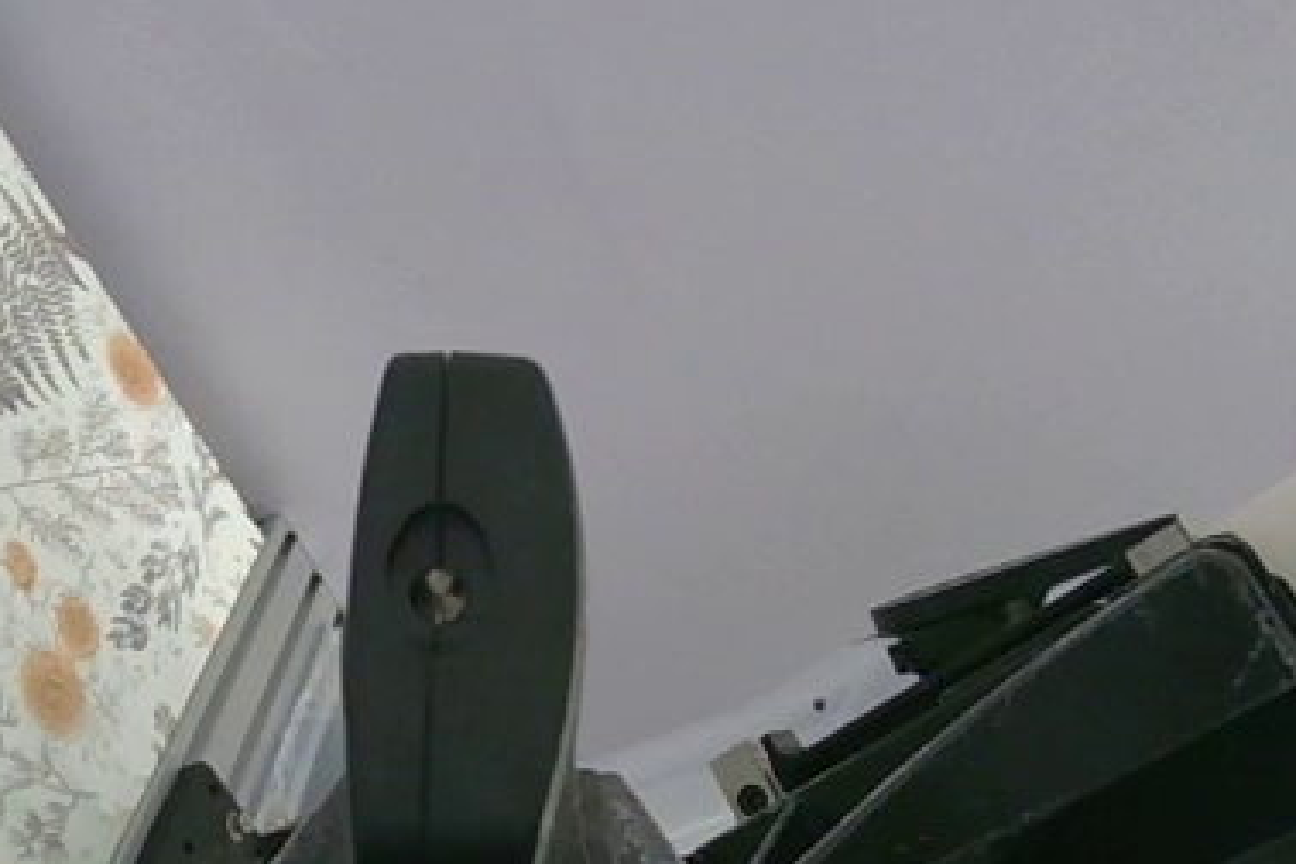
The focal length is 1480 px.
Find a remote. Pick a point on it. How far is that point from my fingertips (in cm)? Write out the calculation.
Where the fingertips would meet: pixel (492, 798), depth ≈ 14.9 cm
Remote: pixel (454, 636), depth ≈ 8.4 cm
Forward = object depth − fingertip depth = 8.4 − 14.9 = -6.5 cm
Right of the fingertips ≈ -0.1 cm
Down from the fingertips ≈ -1.7 cm
Distance = √(forward² + right² + down²) = √((-6.5)² + (-0.1)² + (-1.7)²) = 6.7 cm
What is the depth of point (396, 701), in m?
0.08
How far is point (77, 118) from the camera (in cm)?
74.4
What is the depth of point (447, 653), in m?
0.08
